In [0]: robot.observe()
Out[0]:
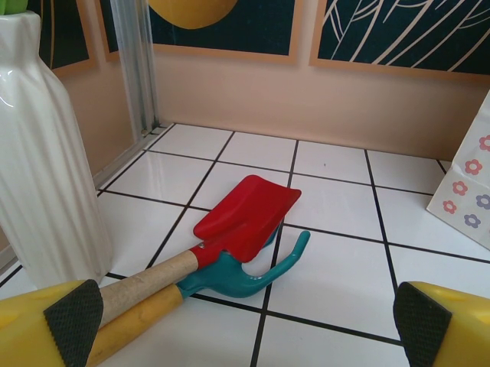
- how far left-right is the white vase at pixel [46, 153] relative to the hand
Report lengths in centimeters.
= left: 10.8
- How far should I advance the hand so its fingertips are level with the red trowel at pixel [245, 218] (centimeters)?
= 15.7
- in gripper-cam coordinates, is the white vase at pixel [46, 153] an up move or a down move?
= up
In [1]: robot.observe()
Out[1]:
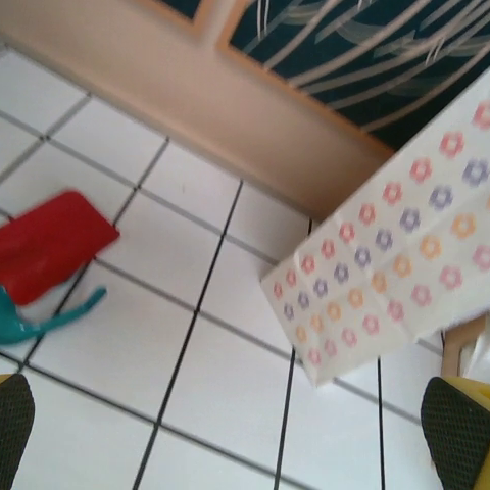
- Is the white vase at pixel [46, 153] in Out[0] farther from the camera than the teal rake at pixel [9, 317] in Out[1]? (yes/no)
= no
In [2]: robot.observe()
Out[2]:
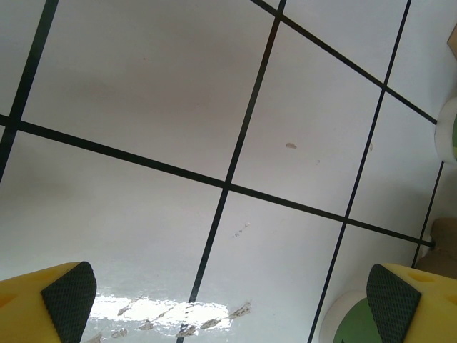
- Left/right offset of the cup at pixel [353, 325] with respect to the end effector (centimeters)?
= right: 8.4
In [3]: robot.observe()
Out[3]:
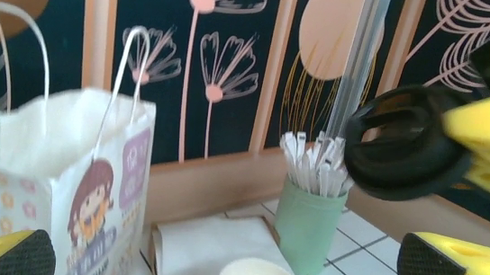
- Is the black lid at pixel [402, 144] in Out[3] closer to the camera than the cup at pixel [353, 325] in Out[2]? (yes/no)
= no
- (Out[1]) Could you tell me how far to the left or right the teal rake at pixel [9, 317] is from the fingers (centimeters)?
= left: 14.6
